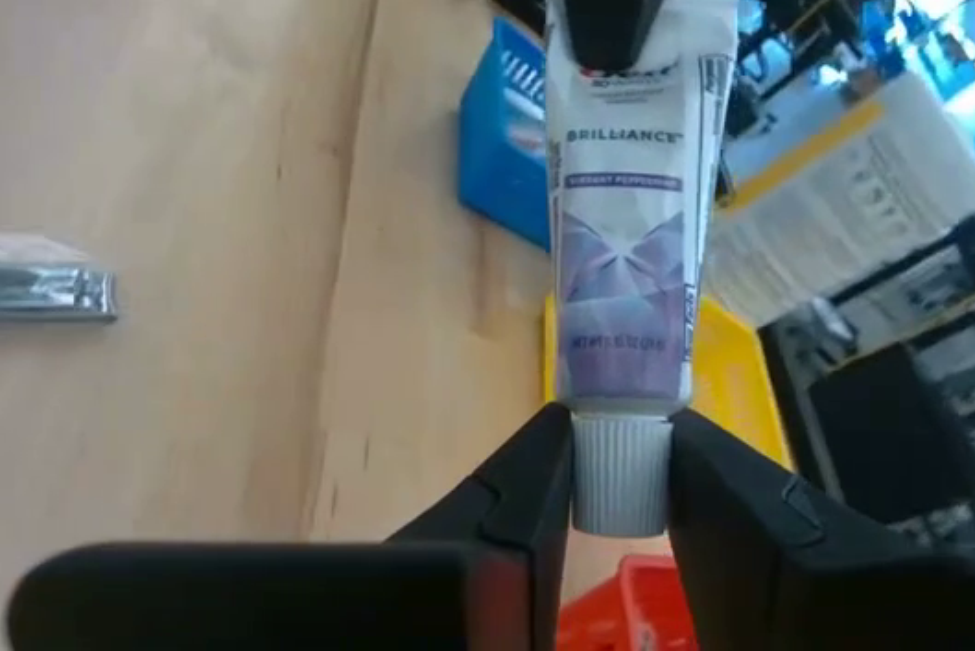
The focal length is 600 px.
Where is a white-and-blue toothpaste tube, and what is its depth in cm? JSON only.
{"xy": [634, 122], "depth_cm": 9.7}
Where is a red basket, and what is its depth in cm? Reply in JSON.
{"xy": [631, 615], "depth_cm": 20.2}
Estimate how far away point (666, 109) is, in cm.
9.7
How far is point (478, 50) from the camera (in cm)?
43.7
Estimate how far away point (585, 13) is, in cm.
10.2
